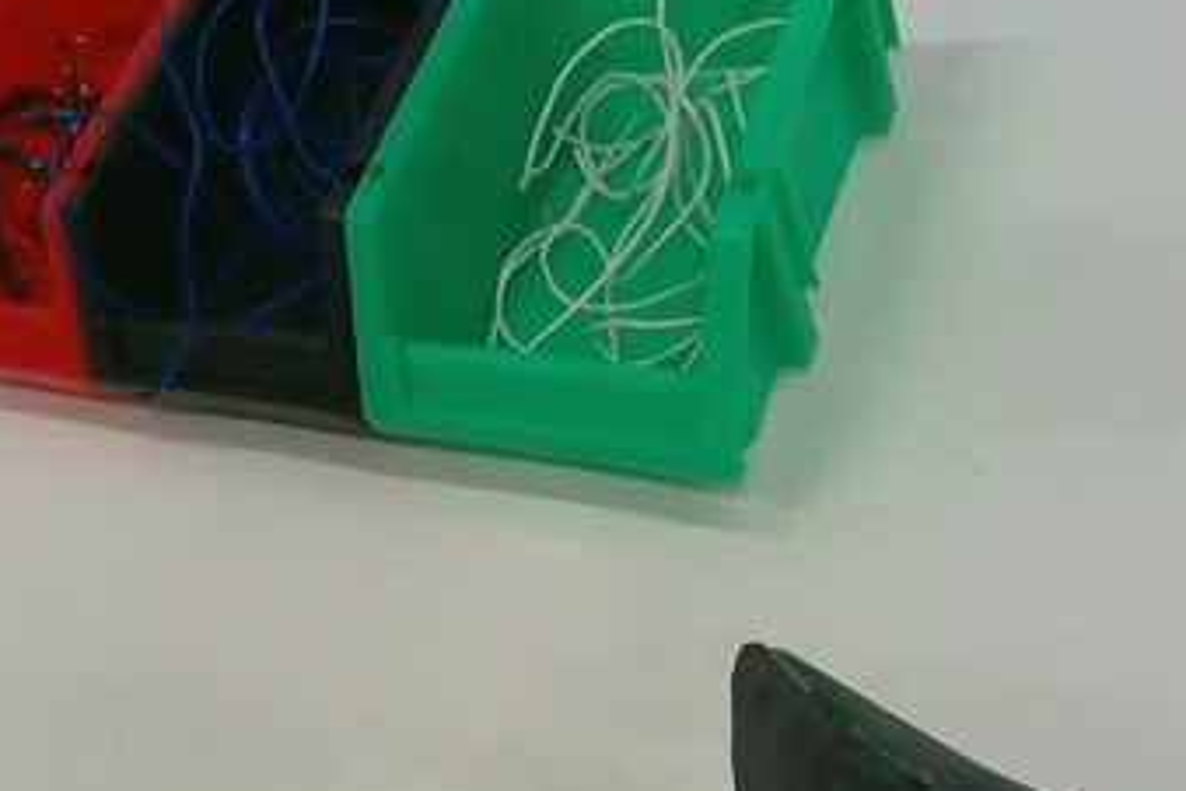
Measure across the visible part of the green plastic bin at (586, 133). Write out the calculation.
Physical size ≈ 13.5 cm
Edges: (398, 104), (844, 173)
Size in pixels = √((844 − 398)² + (173 − 104)²) = 451 px
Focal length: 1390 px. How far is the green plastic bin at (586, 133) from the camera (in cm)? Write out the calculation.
Distance from the camera = focal length × physical size ÷ size in pixels = 1390 × 13.5 ÷ 451 = 41.6 cm
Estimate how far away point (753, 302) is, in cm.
35.4
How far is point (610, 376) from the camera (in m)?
0.37
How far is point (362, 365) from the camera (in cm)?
41.6
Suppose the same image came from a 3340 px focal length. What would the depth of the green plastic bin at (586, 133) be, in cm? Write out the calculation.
Distance from the camera = focal length × physical size ÷ size in pixels = 3340 × 13.5 ÷ 451 = 100.0 cm
